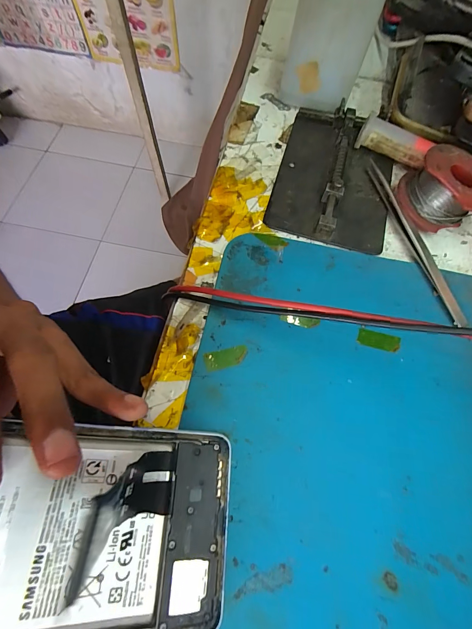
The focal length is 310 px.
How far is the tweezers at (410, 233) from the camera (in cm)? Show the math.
Edge pixels: (369, 162), (464, 327)
Real span parallel to the image plane ~ 12.5 cm
Apparent span = sqrt((464 - 369)**2 + (327 - 162)**2) = 190 px
Distance from the camera = focal length * real span / apparent span = 310 * 12.5 / 190 = 20.4 cm
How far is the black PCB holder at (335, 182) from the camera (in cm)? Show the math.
Edge pixels: (353, 108), (319, 241)
Real span parallel to the image plane ~ 9.6 cm
Apparent span = sqrt((353 - 319)**2 + (241 - 108)**2) = 137 px
Distance from the camera = focal length * real span / apparent span = 310 * 9.6 / 137 = 21.7 cm
